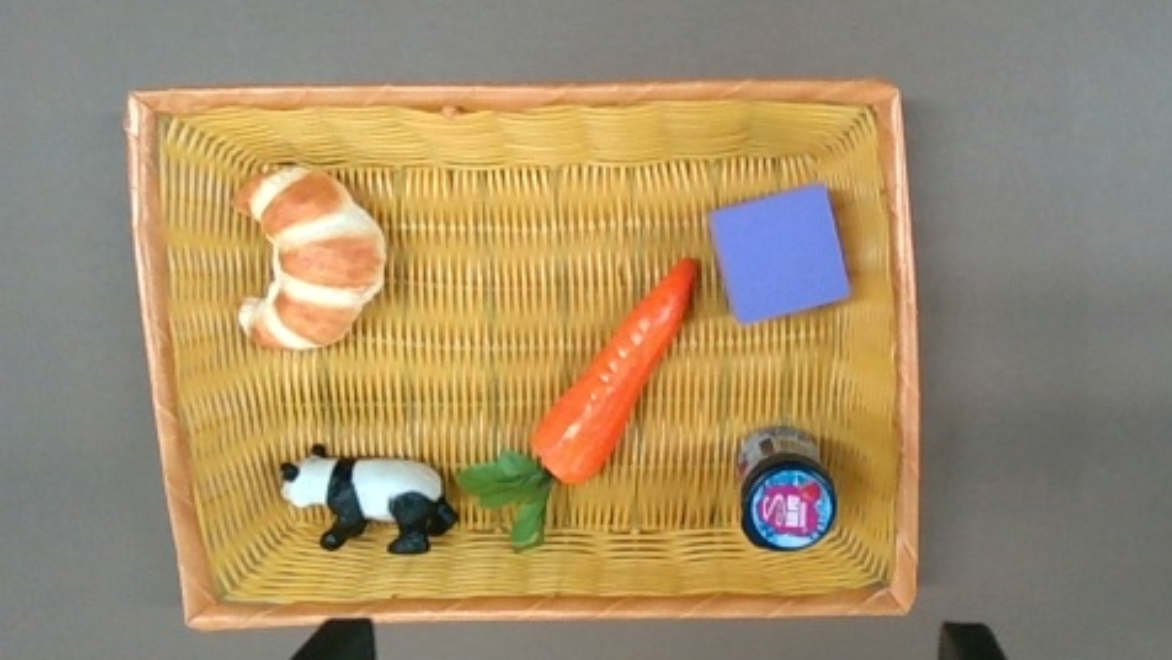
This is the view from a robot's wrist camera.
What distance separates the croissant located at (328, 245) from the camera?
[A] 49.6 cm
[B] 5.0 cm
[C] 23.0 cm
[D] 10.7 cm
[A] 49.6 cm
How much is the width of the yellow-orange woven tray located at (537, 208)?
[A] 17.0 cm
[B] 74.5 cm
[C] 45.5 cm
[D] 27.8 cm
[D] 27.8 cm
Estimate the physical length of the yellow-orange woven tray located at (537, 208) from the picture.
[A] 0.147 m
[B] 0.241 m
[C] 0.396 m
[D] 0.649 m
[C] 0.396 m
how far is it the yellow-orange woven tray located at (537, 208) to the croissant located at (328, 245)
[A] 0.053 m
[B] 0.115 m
[B] 0.115 m
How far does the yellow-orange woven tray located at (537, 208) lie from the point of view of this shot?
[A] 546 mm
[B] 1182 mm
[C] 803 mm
[A] 546 mm
